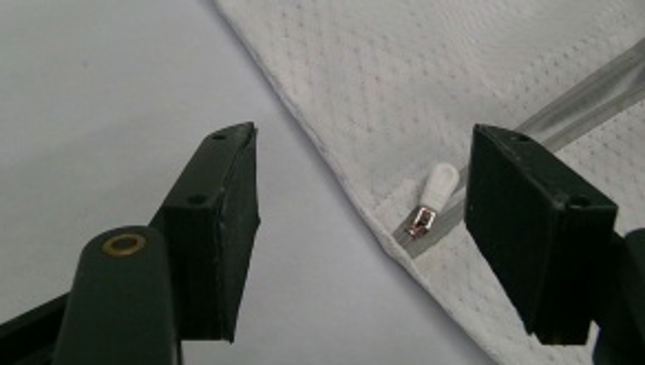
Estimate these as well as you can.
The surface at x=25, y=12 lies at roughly 157 mm from the camera.
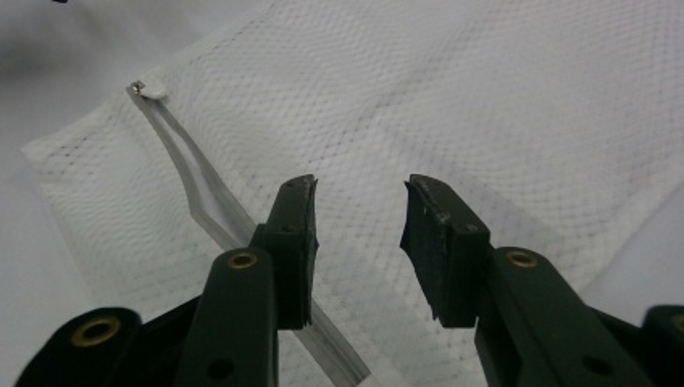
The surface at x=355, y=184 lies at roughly 190 mm from the camera.
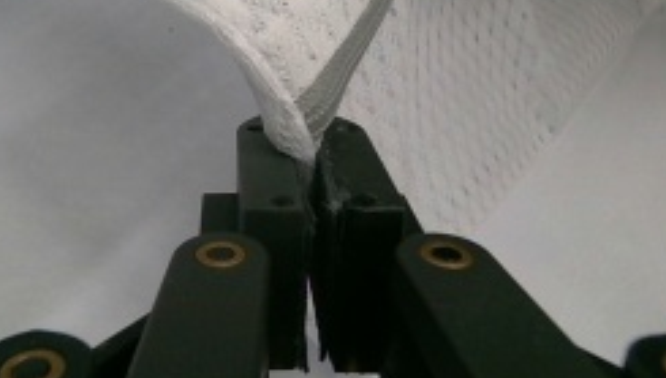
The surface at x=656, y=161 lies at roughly 235 mm from the camera.
